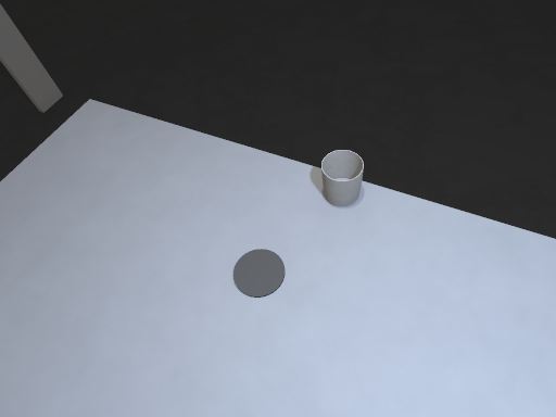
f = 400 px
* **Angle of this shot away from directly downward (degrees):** 36
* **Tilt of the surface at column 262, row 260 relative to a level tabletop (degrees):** 0
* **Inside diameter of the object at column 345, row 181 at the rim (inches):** 3
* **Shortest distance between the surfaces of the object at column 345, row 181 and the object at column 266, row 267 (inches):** 5
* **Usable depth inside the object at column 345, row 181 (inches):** 3
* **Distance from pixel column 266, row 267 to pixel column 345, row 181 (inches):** 7
